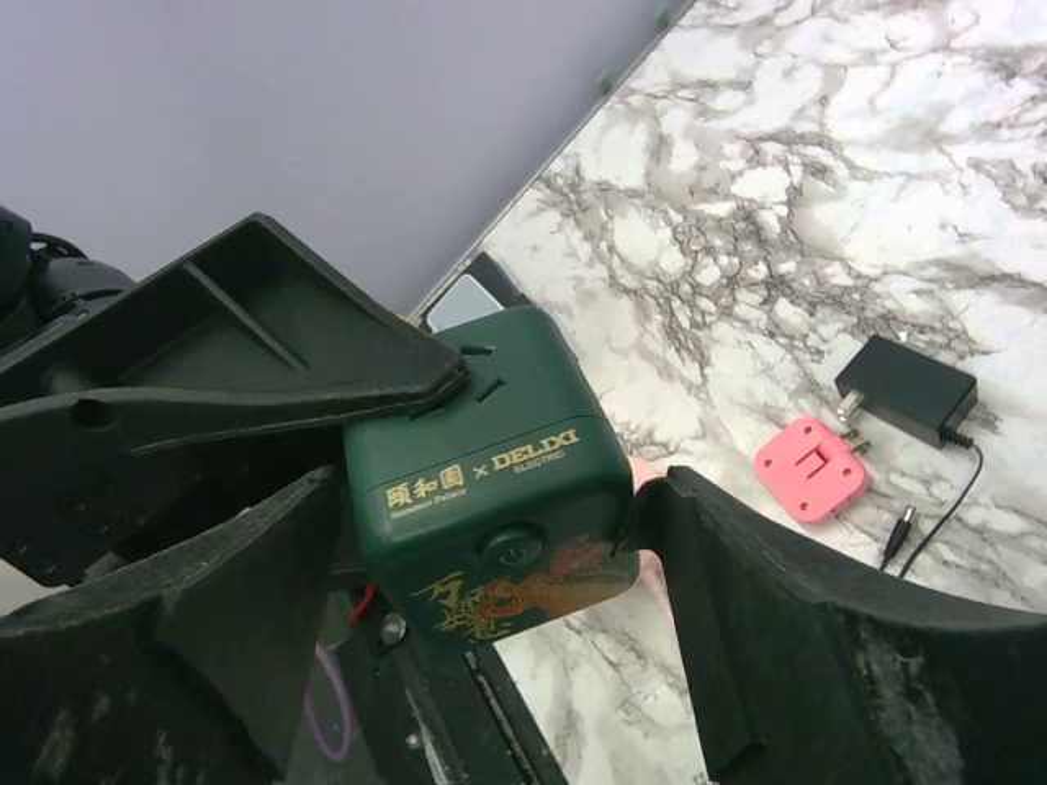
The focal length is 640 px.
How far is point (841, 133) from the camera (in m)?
0.56
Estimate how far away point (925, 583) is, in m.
0.39
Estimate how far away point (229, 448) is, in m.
0.19
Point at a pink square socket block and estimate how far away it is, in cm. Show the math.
Position in the image: (808, 466)
Opposite edges: (780, 432), (842, 509)
Size in pixels = sqrt((842 - 780)^2 + (509 - 432)^2) = 99 px
Real size ≈ 6.7 cm
Depth = focal length * real size / size in pixels = 640 * 6.7 / 99 = 43.3 cm
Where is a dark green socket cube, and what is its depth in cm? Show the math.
Position in the image: (493, 497)
Opposite edges: (359, 527), (612, 433)
Size in pixels = sqrt((612 - 359)^2 + (527 - 433)^2) = 270 px
Real size ≈ 5.3 cm
Depth = focal length * real size / size in pixels = 640 * 5.3 / 270 = 12.6 cm
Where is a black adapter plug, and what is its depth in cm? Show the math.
Position in the image: (895, 383)
Opposite edges: (892, 423), (919, 353)
Size in pixels = sqrt((919 - 892)^2 + (423 - 353)^2) = 75 px
Real size ≈ 4.9 cm
Depth = focal length * real size / size in pixels = 640 * 4.9 / 75 = 41.8 cm
